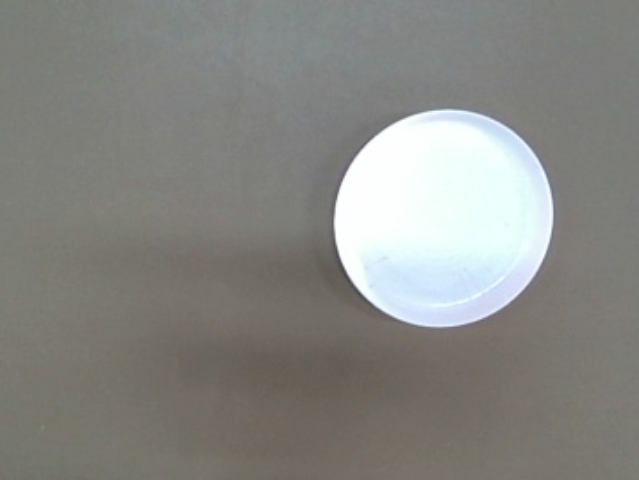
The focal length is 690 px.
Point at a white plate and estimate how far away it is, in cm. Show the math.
Pixel: (443, 204)
Opposite edges: (334, 218), (552, 218)
Apparent size = 552 − 334 = 218 px
True size ≈ 18.5 cm
Distance from the camera = focal length × true size / apparent size = 690 × 18.5 / 218 = 58.6 cm
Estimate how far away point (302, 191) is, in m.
0.596
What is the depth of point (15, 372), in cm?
62.4
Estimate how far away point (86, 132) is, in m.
0.583
